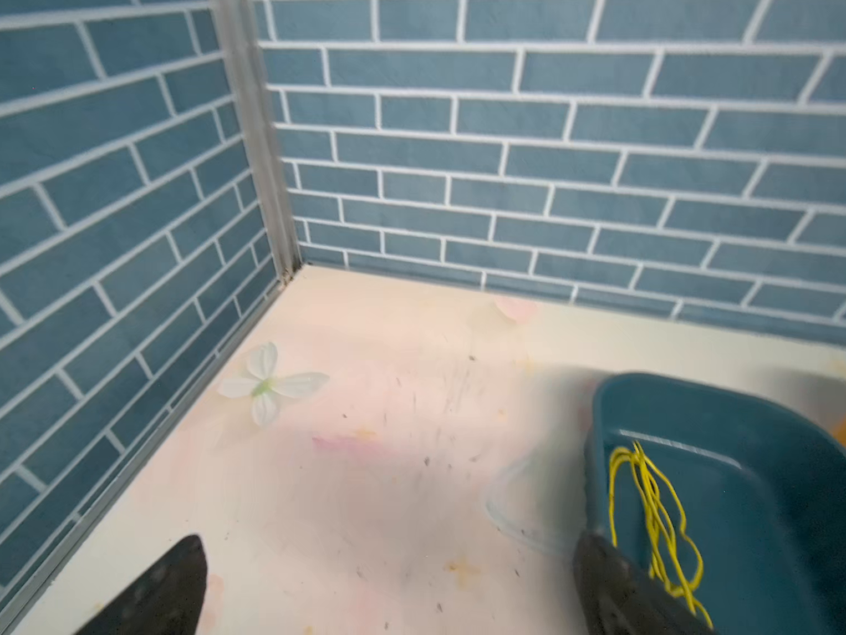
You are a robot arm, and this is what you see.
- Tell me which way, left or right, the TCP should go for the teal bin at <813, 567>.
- Hmm, right.
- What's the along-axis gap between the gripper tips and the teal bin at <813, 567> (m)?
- 0.099 m along the approach axis.
